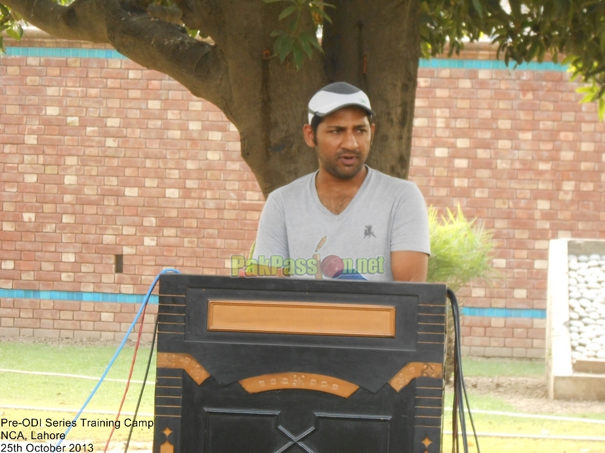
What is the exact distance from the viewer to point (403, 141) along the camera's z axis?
308 inches

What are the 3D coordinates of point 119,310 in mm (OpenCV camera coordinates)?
(-2232, 1026, 20281)

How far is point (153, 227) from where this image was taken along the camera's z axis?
20312 millimetres

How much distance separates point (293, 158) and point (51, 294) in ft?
43.7

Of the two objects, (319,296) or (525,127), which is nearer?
(319,296)

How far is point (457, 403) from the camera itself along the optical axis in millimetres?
4840

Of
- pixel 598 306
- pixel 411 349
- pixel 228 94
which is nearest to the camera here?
pixel 411 349

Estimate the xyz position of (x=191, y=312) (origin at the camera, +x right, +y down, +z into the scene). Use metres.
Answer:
(-0.27, 0.21, 4.07)

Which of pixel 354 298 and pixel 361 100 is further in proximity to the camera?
pixel 361 100

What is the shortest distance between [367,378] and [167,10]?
5856mm

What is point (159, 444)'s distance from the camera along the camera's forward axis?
4.06m

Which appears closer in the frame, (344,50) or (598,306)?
(344,50)

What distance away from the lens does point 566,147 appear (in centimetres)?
1986

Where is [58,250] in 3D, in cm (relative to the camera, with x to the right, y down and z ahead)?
(-301, 29, 2047)

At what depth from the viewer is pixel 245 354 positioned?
403cm

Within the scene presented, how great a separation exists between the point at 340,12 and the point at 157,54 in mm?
937

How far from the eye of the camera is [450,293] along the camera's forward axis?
182 inches

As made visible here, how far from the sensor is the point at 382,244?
17.2ft

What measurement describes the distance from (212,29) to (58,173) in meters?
12.9

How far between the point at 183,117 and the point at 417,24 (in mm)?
12417

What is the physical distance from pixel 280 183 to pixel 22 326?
525 inches

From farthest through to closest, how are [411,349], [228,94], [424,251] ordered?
[228,94] → [424,251] → [411,349]

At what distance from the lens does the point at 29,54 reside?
66.6ft
